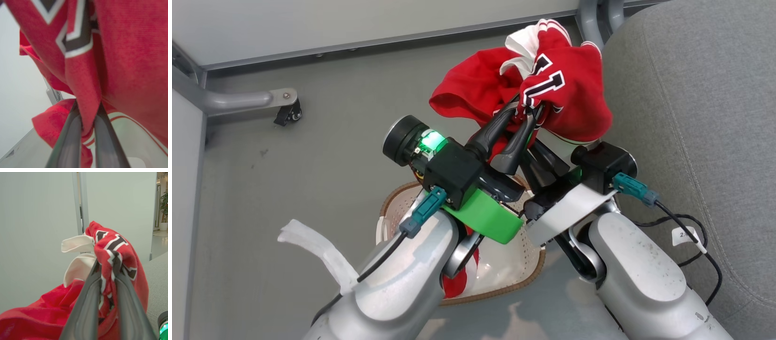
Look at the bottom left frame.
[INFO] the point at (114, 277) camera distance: 7 centimeters
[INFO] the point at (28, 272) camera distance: 58 centimeters
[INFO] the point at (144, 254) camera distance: 121 centimeters
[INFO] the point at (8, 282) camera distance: 54 centimeters
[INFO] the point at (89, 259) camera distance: 10 centimeters
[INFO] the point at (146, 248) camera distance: 121 centimeters
